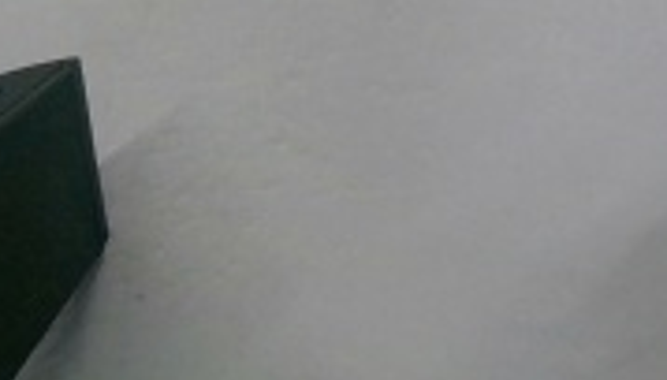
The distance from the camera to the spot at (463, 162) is 10 cm.
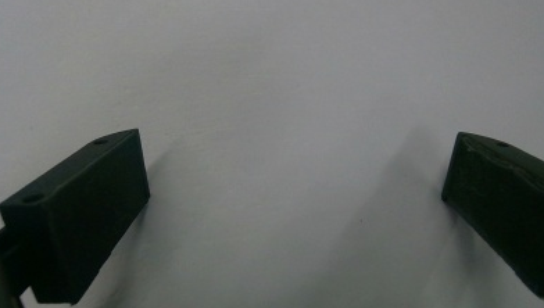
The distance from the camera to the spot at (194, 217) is 10 cm.
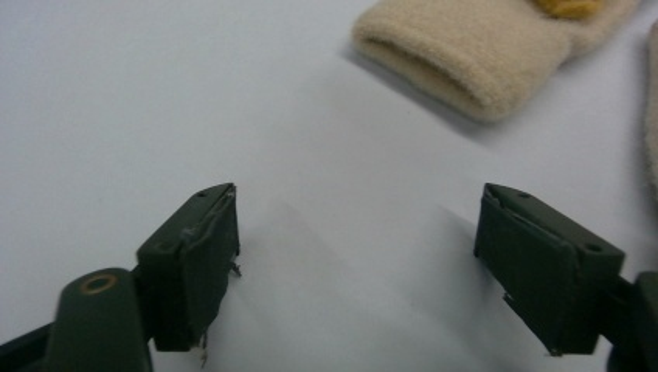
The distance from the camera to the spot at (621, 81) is 14 cm.
